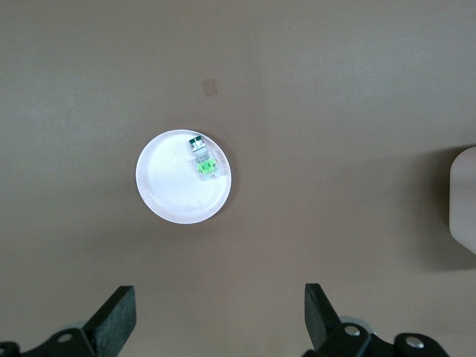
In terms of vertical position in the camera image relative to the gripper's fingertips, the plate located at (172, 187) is further up.
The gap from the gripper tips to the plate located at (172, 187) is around 43.2 cm.
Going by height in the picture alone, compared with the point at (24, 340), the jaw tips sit higher.
